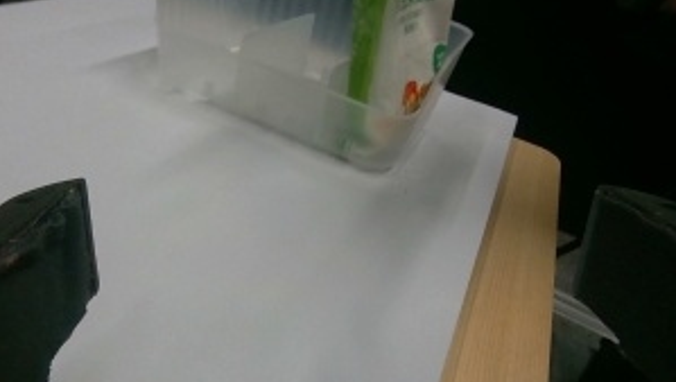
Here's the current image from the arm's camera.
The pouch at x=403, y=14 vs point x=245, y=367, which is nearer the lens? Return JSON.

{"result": "point x=245, y=367"}

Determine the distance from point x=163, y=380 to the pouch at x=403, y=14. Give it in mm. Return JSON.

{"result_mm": 261}

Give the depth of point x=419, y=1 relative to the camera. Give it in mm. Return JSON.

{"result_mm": 329}

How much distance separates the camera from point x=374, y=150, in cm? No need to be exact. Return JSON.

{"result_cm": 35}

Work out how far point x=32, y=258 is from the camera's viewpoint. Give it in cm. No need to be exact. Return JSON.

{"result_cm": 6}

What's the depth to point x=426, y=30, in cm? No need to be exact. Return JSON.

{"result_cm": 34}

